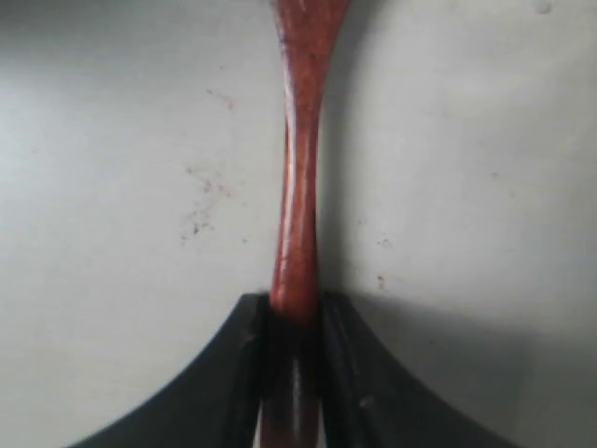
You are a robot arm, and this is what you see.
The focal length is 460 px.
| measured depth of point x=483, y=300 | 12.6 cm |
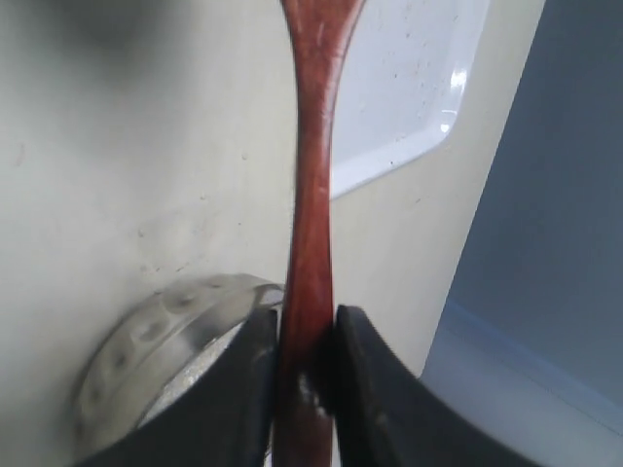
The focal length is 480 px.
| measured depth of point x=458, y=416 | 7.3 cm |
